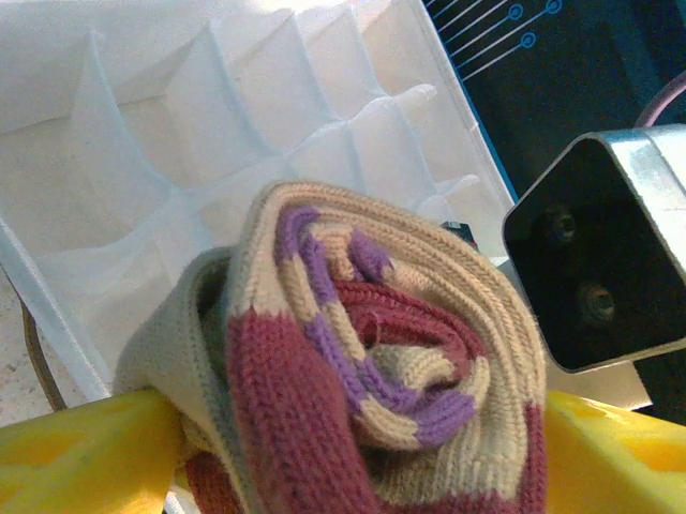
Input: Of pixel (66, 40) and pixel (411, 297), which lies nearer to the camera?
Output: Pixel (411, 297)
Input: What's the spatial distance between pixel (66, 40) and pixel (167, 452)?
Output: 0.186 metres
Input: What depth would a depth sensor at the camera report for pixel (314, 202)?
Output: 0.076 metres
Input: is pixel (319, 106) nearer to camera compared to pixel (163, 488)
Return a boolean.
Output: False
